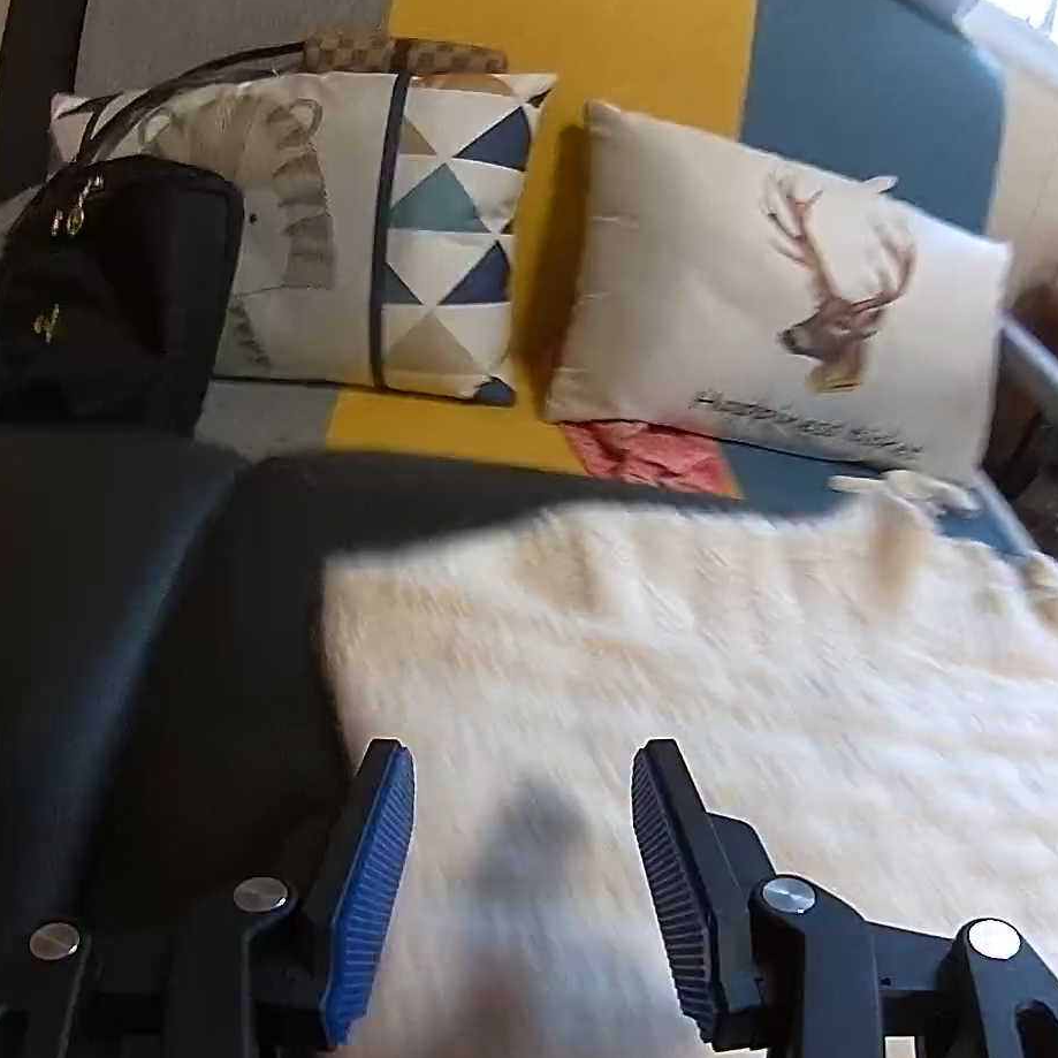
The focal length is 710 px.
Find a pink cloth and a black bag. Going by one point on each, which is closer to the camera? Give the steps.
Pink cloth: at (640, 453), depth ≈ 61.7 cm
Black bag: at (109, 291), depth ≈ 45.6 cm
Depths: 45.6 < 61.7
Closer: black bag
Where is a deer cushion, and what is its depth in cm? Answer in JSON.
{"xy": [761, 297], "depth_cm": 57.8}
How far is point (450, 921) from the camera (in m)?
0.127
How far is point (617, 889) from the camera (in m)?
0.135
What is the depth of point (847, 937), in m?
0.066
